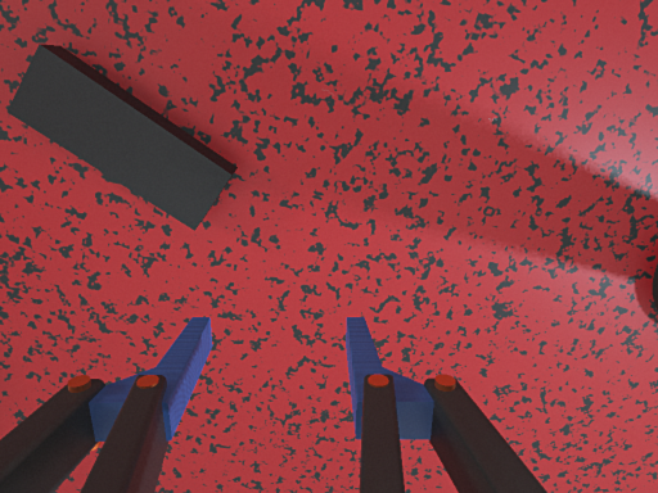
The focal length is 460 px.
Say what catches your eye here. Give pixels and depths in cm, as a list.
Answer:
- block [120, 135]: 22.2 cm

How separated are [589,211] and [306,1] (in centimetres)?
19.2

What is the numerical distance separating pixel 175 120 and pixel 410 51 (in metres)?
0.125

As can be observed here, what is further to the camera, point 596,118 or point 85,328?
point 85,328

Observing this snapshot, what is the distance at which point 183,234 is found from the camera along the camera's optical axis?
262 millimetres

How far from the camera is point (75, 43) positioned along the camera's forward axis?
0.736 feet

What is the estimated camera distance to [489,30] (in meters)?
0.227

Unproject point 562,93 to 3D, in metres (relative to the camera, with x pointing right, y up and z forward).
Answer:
(0.121, 0.080, 0.239)

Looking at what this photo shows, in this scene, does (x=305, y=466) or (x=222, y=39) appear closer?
(x=222, y=39)

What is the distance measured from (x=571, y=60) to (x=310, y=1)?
5.31 inches

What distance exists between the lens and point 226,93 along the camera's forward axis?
235 mm

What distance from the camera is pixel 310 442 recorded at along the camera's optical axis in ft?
1.047

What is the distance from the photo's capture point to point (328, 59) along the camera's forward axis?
23.0cm

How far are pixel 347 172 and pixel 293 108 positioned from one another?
1.74 inches

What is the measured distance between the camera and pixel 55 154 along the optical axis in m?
0.244

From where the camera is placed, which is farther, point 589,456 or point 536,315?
point 589,456

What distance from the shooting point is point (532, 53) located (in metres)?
0.232

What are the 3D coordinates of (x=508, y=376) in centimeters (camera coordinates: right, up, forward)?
(11.8, -8.6, 30.3)
